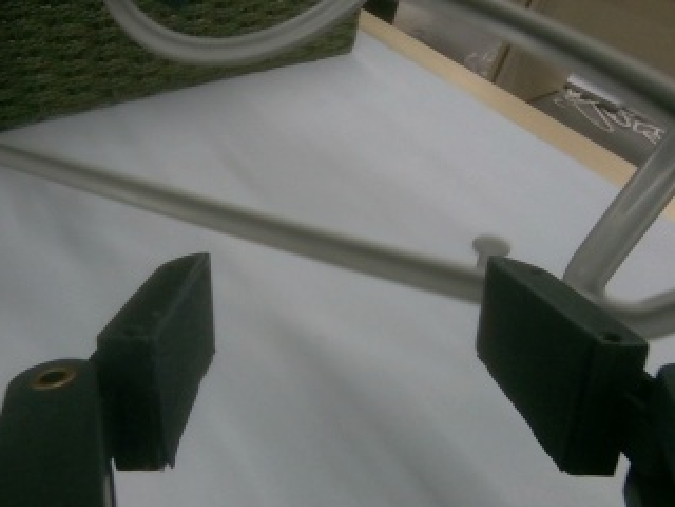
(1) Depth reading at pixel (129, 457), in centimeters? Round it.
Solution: approximately 7 cm
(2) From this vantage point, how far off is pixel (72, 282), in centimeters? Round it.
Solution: approximately 24 cm
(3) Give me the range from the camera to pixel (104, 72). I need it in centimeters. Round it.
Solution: approximately 33 cm
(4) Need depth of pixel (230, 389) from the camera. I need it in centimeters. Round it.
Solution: approximately 21 cm
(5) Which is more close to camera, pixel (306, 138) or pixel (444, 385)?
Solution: pixel (444, 385)
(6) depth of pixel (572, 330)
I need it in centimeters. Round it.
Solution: approximately 8 cm
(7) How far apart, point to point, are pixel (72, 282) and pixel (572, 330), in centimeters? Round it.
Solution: approximately 24 cm
